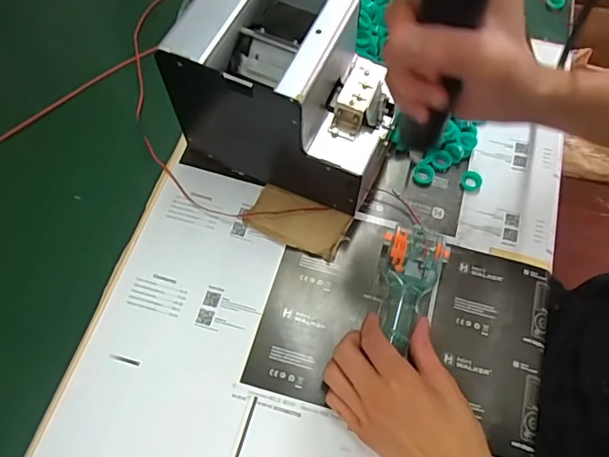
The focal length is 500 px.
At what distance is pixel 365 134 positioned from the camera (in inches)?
17.68

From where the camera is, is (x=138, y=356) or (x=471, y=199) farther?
(x=471, y=199)

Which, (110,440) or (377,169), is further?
(377,169)

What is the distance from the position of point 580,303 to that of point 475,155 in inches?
7.70

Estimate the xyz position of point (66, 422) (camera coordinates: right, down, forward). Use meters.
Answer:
(-0.192, 0.158, 0.411)

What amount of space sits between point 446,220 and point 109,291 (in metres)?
0.33

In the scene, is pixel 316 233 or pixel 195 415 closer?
pixel 195 415

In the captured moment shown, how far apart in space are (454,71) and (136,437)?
0.36 metres

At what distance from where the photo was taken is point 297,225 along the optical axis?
484mm

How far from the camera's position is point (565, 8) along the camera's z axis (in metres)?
0.62

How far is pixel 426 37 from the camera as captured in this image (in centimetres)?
26.7

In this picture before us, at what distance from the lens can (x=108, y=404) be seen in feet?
1.37

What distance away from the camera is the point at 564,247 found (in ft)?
2.91

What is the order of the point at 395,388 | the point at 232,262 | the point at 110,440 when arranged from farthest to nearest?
the point at 232,262 > the point at 110,440 > the point at 395,388

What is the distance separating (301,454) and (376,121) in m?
0.29

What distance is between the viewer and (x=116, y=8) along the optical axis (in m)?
1.02

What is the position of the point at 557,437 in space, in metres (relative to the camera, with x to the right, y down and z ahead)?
(0.230, 0.191, 0.439)

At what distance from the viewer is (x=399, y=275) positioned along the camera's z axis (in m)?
0.45

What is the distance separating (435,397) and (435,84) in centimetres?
22.5

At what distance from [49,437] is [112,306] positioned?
0.11 meters

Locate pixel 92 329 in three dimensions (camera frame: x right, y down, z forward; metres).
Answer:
(-0.192, 0.091, 0.461)

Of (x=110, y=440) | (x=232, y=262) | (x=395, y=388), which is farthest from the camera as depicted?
(x=232, y=262)

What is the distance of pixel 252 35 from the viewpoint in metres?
0.42
